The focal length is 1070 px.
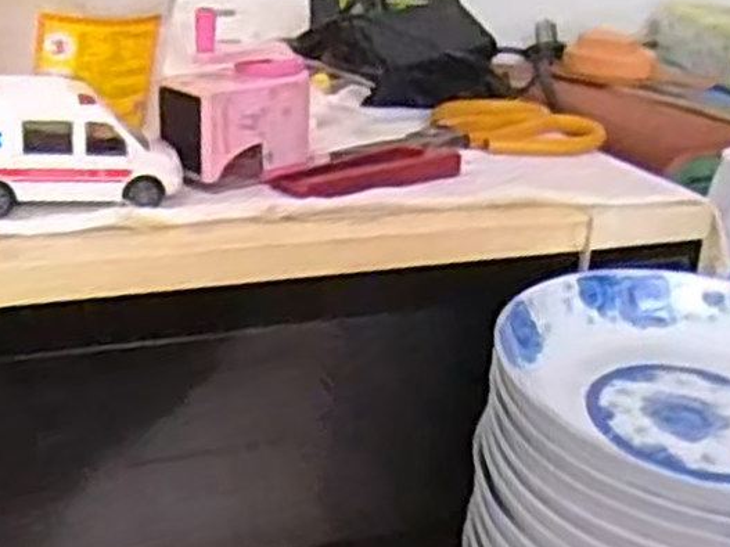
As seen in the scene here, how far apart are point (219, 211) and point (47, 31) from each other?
113 millimetres

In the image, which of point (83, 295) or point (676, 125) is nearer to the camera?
point (83, 295)

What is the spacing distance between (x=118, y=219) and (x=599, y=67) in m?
0.46

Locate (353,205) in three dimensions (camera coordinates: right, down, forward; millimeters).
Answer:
(-5, -33, 518)

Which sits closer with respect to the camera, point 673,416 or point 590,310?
point 673,416

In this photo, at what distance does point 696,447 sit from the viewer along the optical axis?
1.485ft

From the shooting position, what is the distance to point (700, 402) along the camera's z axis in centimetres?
49.0

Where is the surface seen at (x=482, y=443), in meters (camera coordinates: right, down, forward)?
(0.054, 0.078, 0.490)

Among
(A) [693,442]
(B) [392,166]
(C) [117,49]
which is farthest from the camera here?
(B) [392,166]

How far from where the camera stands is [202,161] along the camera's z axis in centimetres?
50.7

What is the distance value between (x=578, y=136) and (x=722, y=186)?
0.09 metres

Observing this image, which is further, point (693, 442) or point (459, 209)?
point (459, 209)

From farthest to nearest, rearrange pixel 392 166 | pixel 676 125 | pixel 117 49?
1. pixel 676 125
2. pixel 392 166
3. pixel 117 49

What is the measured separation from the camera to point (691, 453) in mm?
448

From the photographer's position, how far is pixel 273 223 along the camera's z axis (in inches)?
19.45

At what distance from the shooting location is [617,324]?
0.55m

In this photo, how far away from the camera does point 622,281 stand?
1.800ft

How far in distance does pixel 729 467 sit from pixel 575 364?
0.330ft

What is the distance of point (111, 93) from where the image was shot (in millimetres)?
515

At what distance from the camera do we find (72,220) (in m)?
0.46

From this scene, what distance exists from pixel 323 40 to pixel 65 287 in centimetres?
31.8

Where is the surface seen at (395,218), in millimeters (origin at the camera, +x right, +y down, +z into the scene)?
(15, -27, 523)

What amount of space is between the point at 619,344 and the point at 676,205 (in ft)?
0.28
